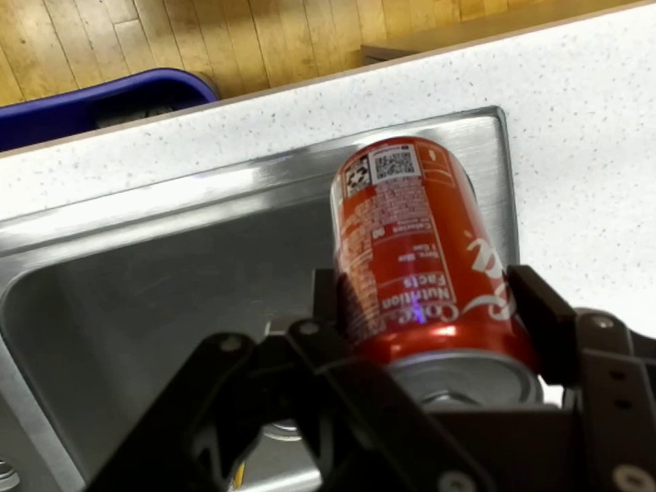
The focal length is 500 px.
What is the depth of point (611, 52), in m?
0.368
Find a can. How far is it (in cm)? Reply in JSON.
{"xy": [431, 322], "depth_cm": 12.1}
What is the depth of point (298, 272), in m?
0.512
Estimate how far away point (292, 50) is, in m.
1.217
